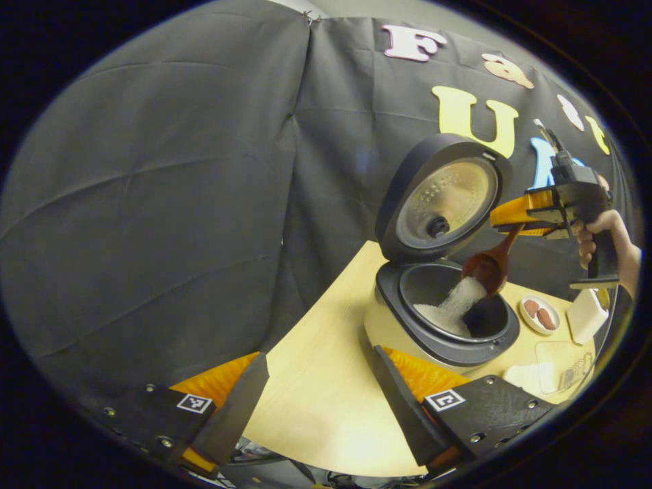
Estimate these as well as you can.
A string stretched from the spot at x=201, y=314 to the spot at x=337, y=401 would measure 0.57 metres.
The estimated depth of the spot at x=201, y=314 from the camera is 0.61 metres.
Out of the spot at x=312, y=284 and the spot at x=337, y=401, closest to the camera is the spot at x=337, y=401.
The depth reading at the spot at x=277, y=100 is 0.60 metres.
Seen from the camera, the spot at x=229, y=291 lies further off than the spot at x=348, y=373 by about 0.39 metres.
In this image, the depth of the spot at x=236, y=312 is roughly 0.74 metres.
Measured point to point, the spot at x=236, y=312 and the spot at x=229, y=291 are 0.11 metres apart.
